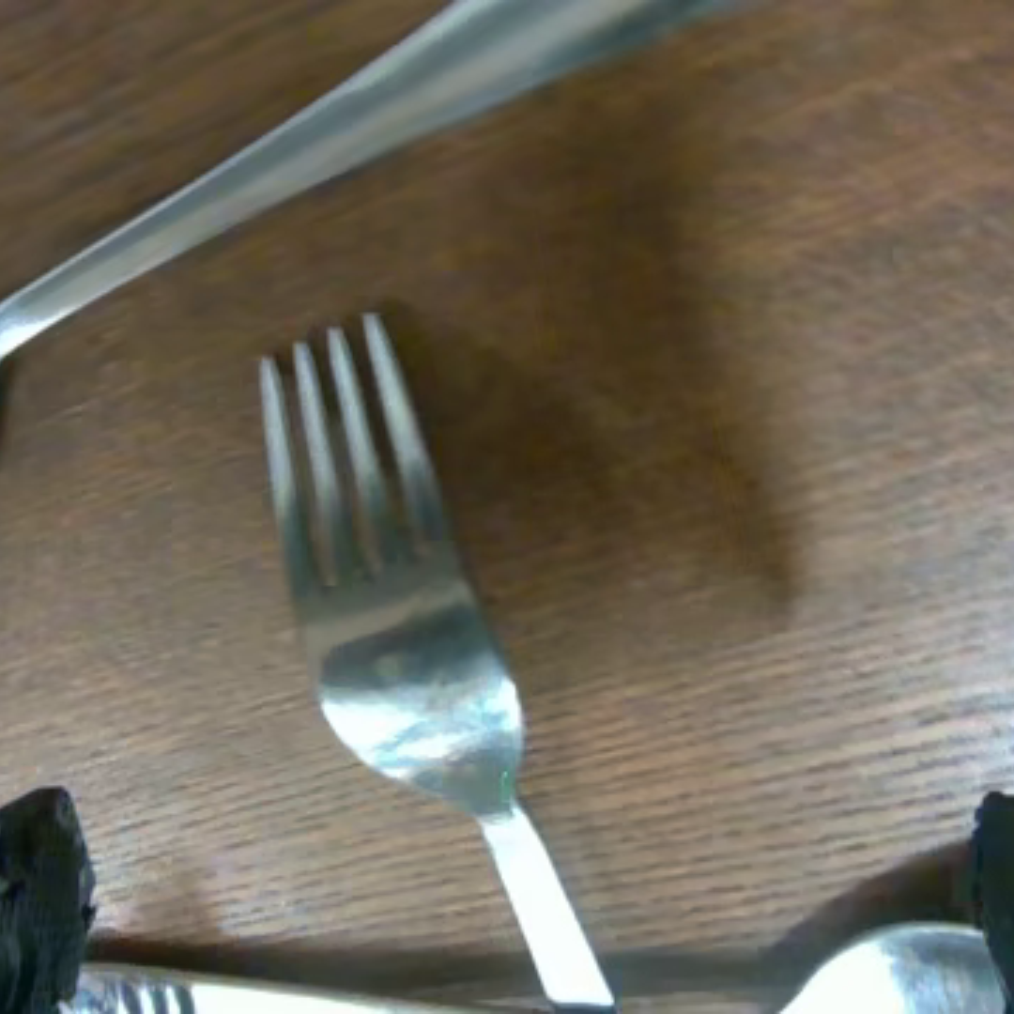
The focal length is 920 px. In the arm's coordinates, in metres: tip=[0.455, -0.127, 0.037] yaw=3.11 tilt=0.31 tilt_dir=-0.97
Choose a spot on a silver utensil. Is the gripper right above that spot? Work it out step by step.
Silver utensil: at (415, 685)
Where the gripper would land: (576, 694)
Gap right in the image ~ -0.019 m
Gap up in the image ~ 0.006 m
Image right, in the arm's axes = (cos(yaw), sin(yaw)) = (cos(3.11), sin(3.11)) = (-1.000, 0.032)
Image up, in the arm's axes = (-sin(yaw), cos(yaw)) = (-0.032, -1.000)
Move = gap right * image right + gap up * image up = -0.019 * (-1.000, 0.032) + 0.006 * (-0.032, -1.000) = (0.019, -0.007) m
Target = tip + move = (0.455, -0.127) + (0.019, -0.007) = (0.474, -0.134) m
Length of the move = sqrt(0.019**2 + (-0.007)**2) = 0.02025 m
Lined up (within 0.02 m)? 0.02025 >= 0.02, so no
